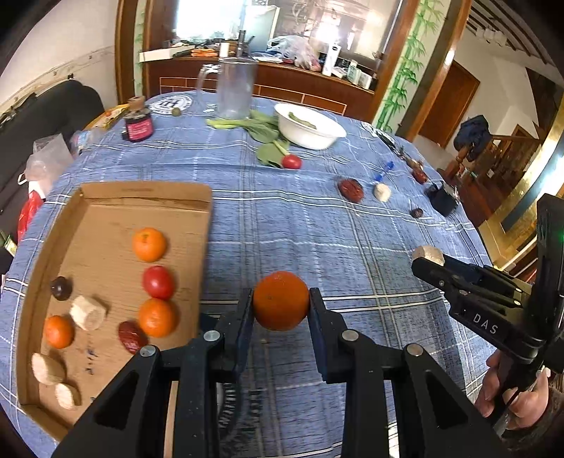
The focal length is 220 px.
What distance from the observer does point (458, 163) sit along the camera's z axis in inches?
86.57

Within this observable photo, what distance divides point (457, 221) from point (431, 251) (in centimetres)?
33.6

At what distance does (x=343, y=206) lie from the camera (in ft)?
1.038

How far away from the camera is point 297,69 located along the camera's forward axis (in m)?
0.717

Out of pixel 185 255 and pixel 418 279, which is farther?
pixel 418 279

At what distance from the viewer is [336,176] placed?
0.349 meters

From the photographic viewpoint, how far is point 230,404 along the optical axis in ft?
0.454

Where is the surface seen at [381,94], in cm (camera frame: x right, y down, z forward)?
(46.2, -65.6, 75.8)

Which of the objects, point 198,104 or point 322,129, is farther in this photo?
point 198,104

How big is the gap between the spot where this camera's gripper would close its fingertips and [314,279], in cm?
10.9

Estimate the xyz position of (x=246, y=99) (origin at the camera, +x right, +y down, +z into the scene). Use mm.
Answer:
(-71, -288, 383)

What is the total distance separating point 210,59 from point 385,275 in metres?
1.064

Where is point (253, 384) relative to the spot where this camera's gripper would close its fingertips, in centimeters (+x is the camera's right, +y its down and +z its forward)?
(-2.3, 9.2, 2.4)

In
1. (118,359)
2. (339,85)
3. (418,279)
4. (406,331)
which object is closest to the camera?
(118,359)

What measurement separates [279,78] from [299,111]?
0.527 m

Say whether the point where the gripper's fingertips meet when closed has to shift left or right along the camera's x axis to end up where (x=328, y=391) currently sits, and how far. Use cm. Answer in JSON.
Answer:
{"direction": "right", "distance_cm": 4.3}

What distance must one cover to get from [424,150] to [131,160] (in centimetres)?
419.3

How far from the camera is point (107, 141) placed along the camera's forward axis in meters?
0.304

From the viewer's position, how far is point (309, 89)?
790 millimetres

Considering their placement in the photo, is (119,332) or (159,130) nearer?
(119,332)

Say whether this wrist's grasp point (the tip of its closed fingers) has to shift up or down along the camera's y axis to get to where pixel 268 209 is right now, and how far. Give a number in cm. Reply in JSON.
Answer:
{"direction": "up", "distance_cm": 7.1}

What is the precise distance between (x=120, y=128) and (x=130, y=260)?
36.0 centimetres

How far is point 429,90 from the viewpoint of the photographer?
678 mm

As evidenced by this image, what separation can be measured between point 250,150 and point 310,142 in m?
0.113

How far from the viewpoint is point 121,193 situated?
0.218 metres

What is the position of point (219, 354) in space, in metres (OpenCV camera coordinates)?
(-0.023, 0.043, 0.068)

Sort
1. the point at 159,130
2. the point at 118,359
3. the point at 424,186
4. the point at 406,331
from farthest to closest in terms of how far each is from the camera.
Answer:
the point at 424,186, the point at 159,130, the point at 406,331, the point at 118,359
